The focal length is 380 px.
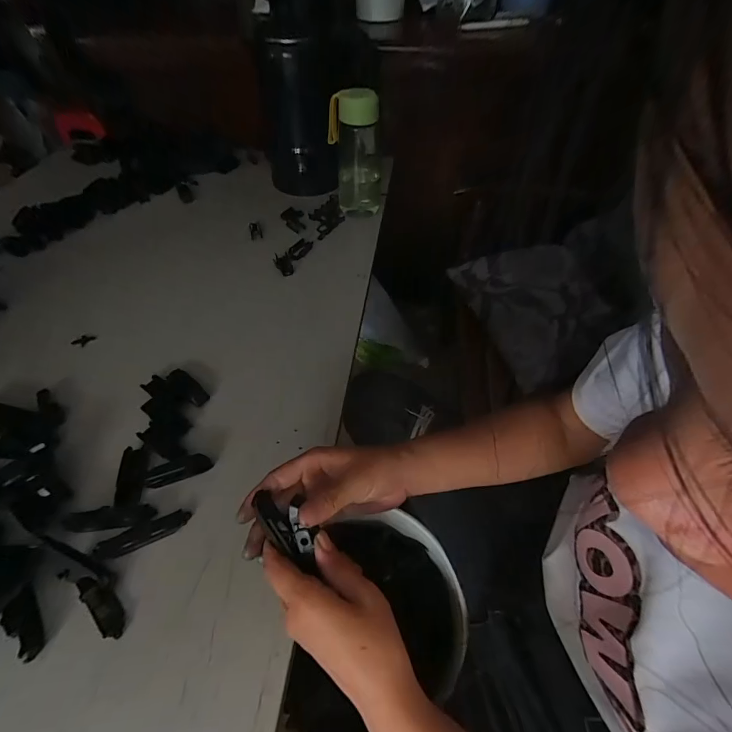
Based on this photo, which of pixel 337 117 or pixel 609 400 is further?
pixel 337 117

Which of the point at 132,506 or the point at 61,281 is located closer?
the point at 132,506

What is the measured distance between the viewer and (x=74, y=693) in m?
0.29

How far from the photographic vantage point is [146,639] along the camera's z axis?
31.7 centimetres

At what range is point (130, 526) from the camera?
36.9 centimetres

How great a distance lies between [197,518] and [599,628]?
0.34 m

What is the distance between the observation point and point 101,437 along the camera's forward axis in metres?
0.43

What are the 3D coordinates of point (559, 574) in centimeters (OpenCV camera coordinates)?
(18.4, 19.9, 36.5)

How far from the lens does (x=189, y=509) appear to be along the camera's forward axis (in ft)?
1.25

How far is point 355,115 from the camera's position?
0.60m

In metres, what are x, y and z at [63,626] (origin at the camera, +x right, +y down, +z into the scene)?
(-0.249, 0.214, 0.315)

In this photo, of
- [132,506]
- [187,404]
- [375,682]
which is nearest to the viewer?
[375,682]

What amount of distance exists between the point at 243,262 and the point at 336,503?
50.4cm

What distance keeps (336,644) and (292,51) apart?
2.606 feet

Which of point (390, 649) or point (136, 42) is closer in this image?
point (390, 649)

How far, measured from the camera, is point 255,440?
0.43 metres

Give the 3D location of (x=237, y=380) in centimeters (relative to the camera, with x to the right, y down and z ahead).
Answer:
(-16.8, 1.9, 50.1)

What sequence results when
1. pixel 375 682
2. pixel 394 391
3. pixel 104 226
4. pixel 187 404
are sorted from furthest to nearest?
pixel 104 226, pixel 394 391, pixel 187 404, pixel 375 682

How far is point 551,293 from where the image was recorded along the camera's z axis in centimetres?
77.4

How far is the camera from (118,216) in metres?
0.73

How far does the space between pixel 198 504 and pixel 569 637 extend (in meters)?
0.37

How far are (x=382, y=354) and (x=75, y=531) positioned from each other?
2.809 ft

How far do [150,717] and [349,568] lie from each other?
0.19 metres
